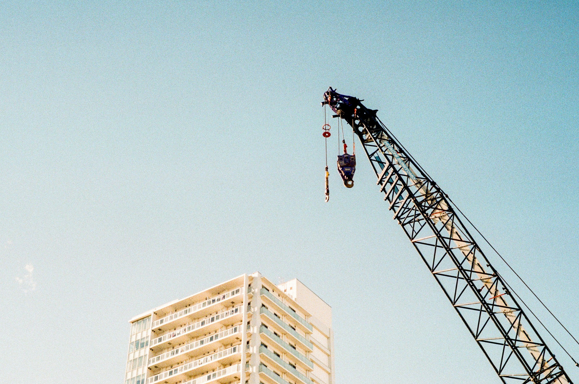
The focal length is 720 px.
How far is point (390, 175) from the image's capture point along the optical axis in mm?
56147

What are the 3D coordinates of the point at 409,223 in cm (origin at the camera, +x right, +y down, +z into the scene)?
(914, 237, 5456)

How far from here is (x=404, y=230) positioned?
54400 millimetres

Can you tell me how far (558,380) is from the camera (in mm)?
46351

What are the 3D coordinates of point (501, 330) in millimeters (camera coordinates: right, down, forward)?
(14576, 9553, 48888)

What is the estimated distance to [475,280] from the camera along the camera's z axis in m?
51.0

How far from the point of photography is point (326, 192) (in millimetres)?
58038

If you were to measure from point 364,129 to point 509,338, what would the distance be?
20.2 metres

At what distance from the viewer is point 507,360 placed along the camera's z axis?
47611 mm

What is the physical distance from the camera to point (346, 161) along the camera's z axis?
180ft

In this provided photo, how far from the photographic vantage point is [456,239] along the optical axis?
52.7 m

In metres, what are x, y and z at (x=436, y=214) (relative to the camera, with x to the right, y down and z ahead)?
(11.09, 1.70, 53.91)

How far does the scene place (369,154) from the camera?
58145 millimetres
